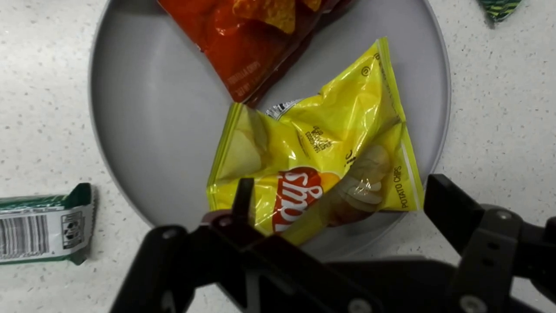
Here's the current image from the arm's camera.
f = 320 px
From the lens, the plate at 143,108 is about 22.5 centimetres away.
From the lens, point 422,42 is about 25.6 centimetres away.
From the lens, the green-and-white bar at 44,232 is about 20.3 centimetres away.
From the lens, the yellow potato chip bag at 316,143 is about 22.7 centimetres away.
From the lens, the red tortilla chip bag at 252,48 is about 20.0 centimetres away.
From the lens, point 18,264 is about 22.2 centimetres away.
